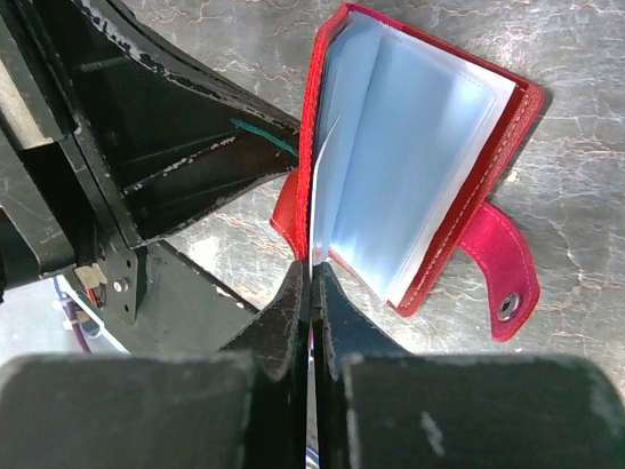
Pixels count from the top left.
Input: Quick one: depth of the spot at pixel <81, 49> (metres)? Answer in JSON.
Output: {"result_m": 0.118}
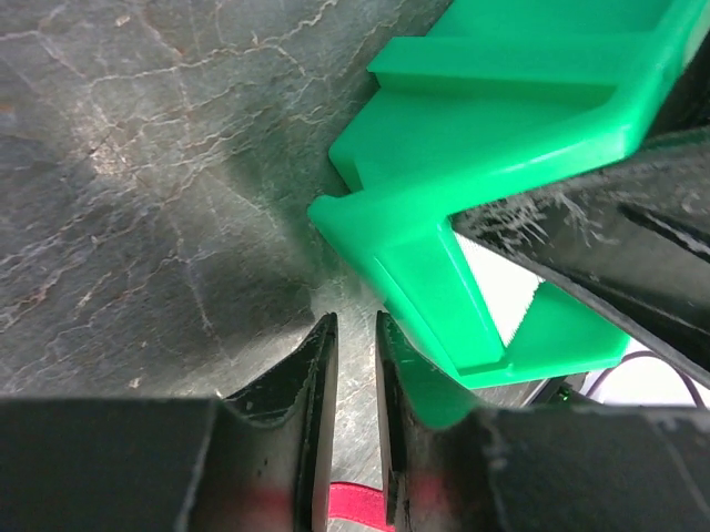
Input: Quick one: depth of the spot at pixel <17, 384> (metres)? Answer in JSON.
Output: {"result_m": 0.091}
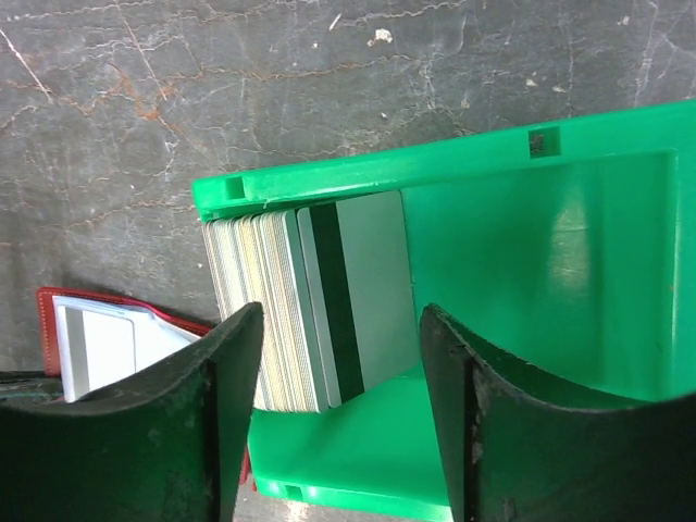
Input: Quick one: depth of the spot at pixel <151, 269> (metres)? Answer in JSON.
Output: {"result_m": 0.263}
